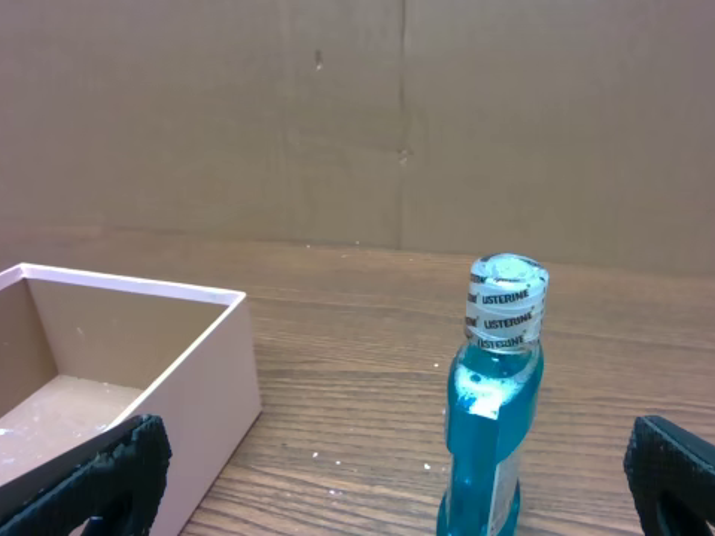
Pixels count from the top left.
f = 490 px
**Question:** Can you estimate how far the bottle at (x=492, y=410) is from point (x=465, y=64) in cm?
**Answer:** 44.2

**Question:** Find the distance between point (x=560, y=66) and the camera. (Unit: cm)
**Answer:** 49.7

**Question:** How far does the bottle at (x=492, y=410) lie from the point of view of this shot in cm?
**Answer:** 18.3

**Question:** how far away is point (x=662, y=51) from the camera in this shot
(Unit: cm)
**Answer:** 46.8

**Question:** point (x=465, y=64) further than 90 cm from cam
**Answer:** nope

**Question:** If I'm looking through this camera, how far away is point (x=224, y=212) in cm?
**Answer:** 67.6

